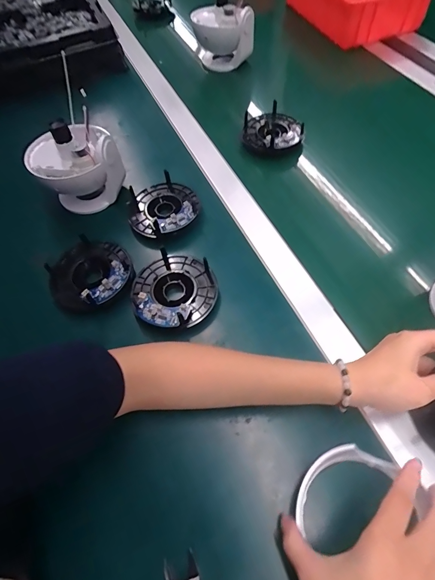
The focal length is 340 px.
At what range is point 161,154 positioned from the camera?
0.57 meters

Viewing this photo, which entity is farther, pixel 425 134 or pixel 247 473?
pixel 425 134

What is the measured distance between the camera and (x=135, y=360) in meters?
0.31

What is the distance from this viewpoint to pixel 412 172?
0.86 meters

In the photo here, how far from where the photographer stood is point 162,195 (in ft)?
1.62

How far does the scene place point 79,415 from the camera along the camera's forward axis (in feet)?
1.01

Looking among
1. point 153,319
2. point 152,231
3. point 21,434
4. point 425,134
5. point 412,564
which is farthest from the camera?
point 425,134

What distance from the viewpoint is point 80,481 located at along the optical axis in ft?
1.03

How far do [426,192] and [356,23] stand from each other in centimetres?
44.4

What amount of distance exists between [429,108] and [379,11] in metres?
0.24

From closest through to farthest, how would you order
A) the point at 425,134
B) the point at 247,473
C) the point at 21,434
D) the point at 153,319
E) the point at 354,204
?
the point at 21,434
the point at 247,473
the point at 153,319
the point at 425,134
the point at 354,204

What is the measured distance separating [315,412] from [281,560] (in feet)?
0.41

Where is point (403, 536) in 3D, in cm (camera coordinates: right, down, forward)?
(12.9, 17.1, 23.5)

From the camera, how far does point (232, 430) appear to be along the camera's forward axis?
1.113 ft

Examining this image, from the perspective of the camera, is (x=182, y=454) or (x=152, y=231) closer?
(x=182, y=454)

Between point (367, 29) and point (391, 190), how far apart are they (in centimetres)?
38.0

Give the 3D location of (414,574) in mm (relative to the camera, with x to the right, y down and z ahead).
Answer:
(129, 187, 223)

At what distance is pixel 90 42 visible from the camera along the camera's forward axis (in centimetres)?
65.6

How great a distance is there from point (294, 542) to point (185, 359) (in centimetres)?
16.4

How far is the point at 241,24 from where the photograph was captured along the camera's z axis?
61.1cm

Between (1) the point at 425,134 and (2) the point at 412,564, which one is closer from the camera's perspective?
(2) the point at 412,564

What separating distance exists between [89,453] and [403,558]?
26.2 centimetres

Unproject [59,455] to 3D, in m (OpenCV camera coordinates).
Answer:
(-0.143, 0.150, 0.307)
